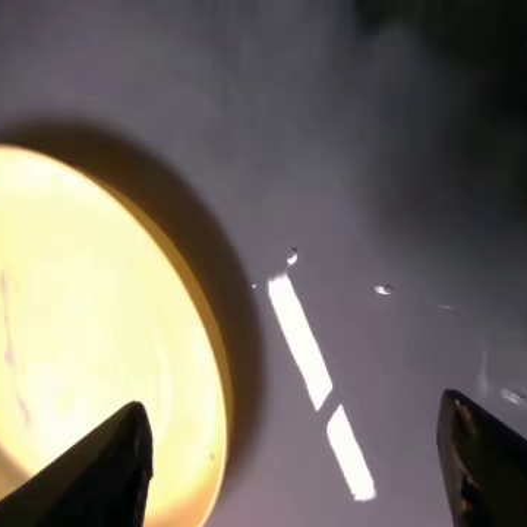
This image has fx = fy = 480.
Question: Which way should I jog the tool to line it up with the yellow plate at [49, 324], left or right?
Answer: Easy: left.

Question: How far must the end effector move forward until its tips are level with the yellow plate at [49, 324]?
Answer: Estimated 11.2 centimetres.

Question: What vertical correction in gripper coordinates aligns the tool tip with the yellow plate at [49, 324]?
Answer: Move 4.4 centimetres down.

